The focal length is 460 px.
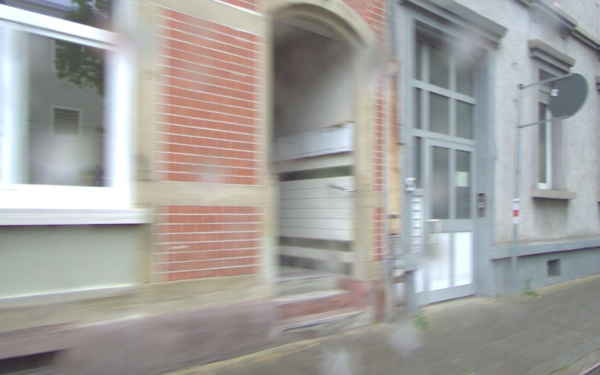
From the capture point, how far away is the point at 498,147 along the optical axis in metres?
6.94

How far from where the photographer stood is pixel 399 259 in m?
5.26

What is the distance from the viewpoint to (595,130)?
9.50 meters

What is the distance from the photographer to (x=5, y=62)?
339cm

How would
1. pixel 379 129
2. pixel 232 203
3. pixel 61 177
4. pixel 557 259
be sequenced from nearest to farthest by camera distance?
pixel 61 177, pixel 232 203, pixel 379 129, pixel 557 259

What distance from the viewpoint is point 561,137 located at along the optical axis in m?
8.57

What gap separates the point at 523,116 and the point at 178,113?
603cm

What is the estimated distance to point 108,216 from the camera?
139 inches

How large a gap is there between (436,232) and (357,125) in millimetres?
2024

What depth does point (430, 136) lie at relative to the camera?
20.6 feet

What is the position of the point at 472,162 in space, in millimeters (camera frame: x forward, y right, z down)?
(7096, 2690, -380)

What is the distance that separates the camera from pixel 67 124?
3.56 metres

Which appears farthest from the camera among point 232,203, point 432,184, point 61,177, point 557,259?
point 557,259

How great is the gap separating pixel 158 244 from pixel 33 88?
17.0 feet

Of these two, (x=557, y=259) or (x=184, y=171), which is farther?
(x=557, y=259)

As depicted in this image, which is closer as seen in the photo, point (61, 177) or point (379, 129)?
point (61, 177)

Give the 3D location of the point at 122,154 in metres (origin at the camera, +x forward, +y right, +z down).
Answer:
(3.85, -1.44, -0.26)

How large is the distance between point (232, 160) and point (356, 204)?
1.75m

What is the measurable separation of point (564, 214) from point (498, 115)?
285 cm

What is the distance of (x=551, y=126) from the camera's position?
869cm

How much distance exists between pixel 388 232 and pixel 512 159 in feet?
10.5

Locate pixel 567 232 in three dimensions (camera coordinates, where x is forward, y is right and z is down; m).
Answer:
(8.33, 4.98, 0.80)

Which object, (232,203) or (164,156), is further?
(232,203)
